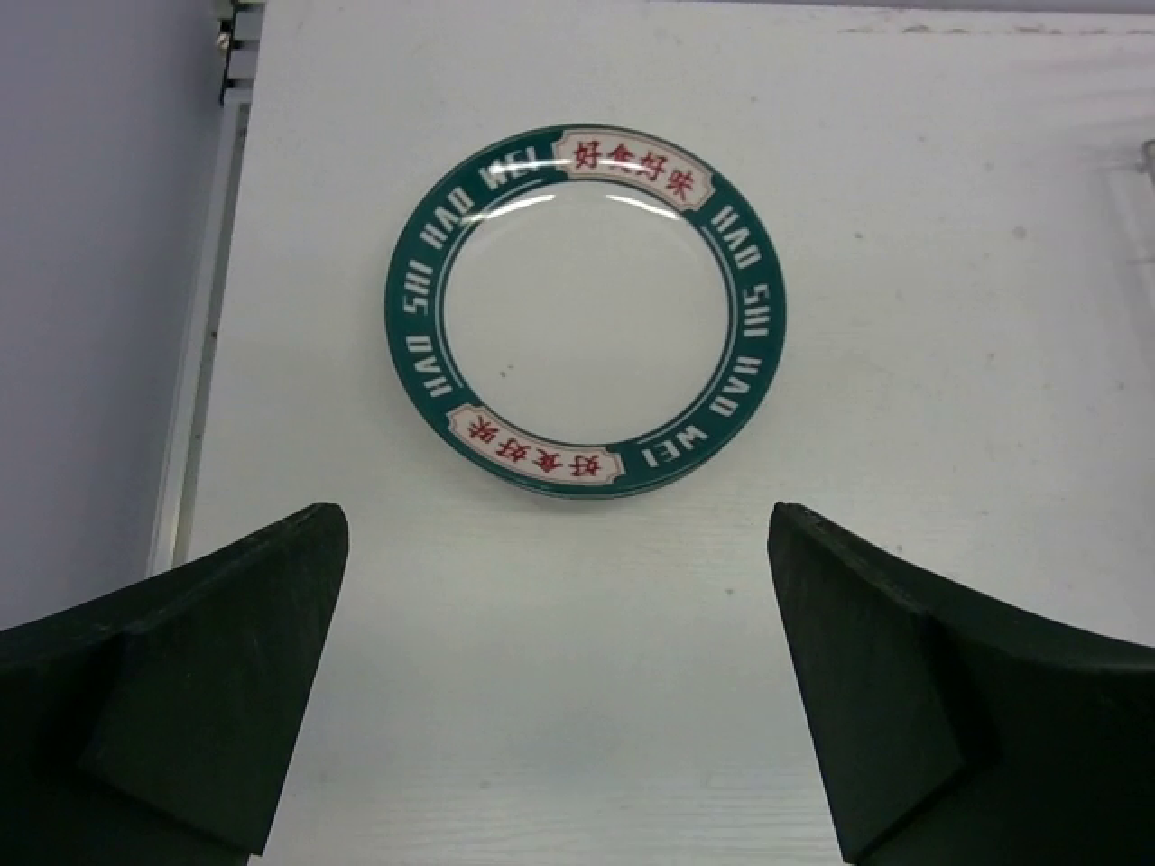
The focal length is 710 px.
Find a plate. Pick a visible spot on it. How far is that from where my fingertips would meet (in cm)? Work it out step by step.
Where the fingertips would meet: at (554, 520), depth ≈ 14.9 cm
Plate: at (587, 296), depth ≈ 38.6 cm
Ahead = object depth − fingertip depth = 38.6 − 14.9 = 23.7 cm
Right of the fingertips ≈ 0.9 cm
Down from the fingertips ≈ -9.6 cm
Total distance = √(ahead² + right² + down²) = √(23.7² + 0.9² + (-9.6)²) = 25.6 cm
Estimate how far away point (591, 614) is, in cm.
35.8
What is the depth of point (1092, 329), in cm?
39.7
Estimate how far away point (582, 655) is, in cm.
35.3
